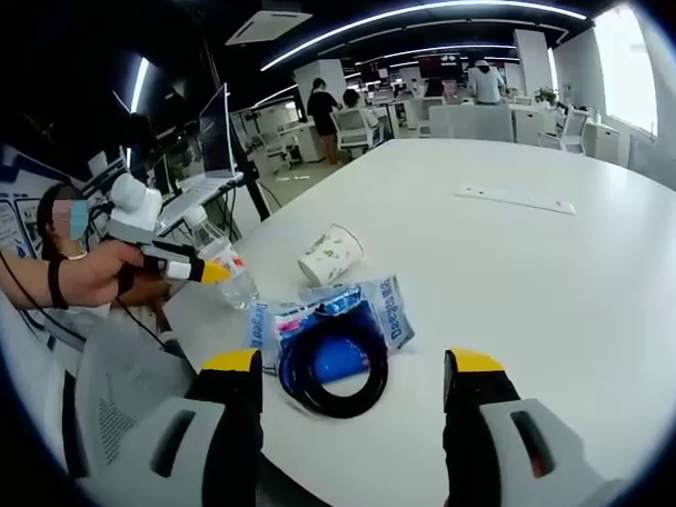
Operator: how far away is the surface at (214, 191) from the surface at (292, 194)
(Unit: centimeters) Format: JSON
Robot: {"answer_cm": 264.8}
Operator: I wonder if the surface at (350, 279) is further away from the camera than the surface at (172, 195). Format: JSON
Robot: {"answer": false}
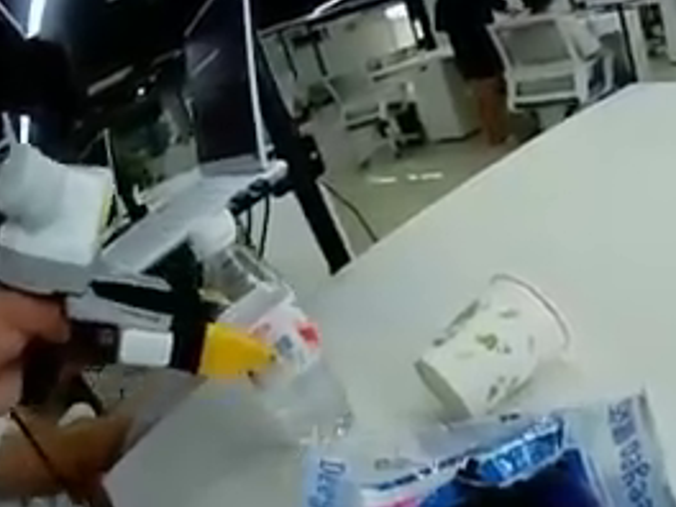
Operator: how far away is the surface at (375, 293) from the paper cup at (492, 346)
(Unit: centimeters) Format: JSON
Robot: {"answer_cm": 25.9}
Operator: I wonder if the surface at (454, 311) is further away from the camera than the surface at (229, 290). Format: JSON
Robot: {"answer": true}
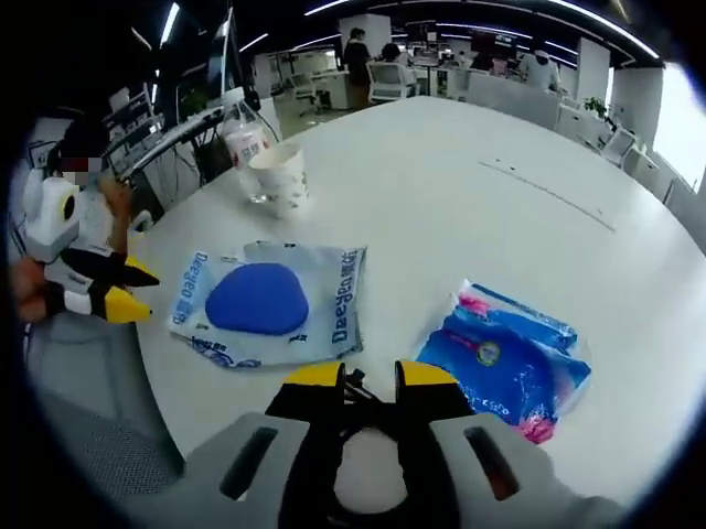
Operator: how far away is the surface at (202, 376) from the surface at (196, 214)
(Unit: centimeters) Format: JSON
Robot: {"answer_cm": 29.9}
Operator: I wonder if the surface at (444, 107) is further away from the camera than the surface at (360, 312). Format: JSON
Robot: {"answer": true}
